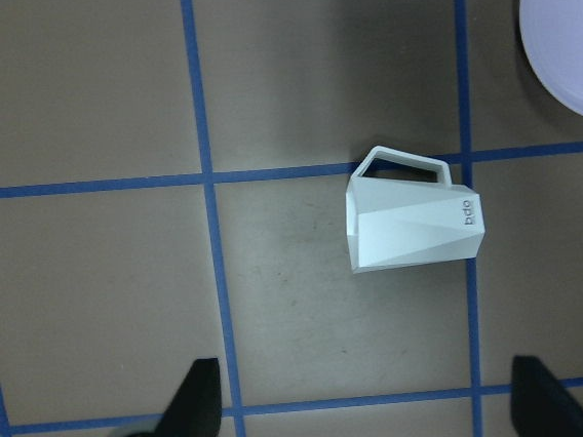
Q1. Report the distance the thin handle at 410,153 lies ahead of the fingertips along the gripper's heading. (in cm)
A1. 27.1 centimetres.

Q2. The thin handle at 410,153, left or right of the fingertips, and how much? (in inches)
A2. 2.3 inches right.

